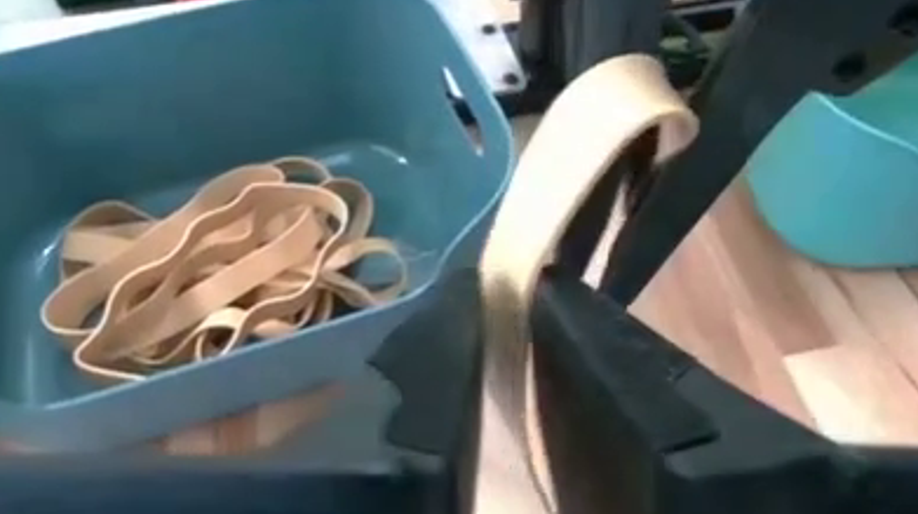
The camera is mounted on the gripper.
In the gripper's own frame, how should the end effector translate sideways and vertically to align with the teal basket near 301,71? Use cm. left by 9.4 centimetres, then down by 4.1 centimetres
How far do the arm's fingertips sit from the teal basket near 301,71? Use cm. 35.3 centimetres
